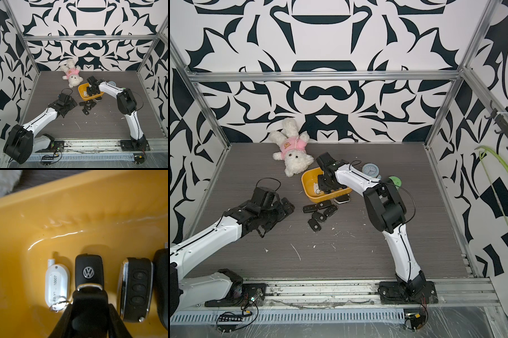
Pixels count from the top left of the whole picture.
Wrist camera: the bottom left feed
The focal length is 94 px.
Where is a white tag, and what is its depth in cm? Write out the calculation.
Pixel: (57, 283)
Endpoints: (56, 311), (58, 264)
Size in the image = √((58 − 56)² + (311 − 264)²) = 47 px
Physical size ≈ 5.3 cm
Depth = focal length × physical size ÷ size in the image = 94 × 5.3 ÷ 47 = 10.6 cm
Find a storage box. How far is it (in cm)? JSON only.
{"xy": [93, 206], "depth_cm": 8.0}
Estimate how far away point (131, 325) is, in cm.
11.5
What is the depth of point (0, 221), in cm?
7.5
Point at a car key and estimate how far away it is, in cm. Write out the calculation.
Pixel: (88, 270)
Endpoints: (75, 271), (103, 271)
Size in the image = 103 − 75 = 28 px
Physical size ≈ 3.0 cm
Depth = focal length × physical size ÷ size in the image = 94 × 3.0 ÷ 28 = 10.1 cm
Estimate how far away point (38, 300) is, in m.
0.13
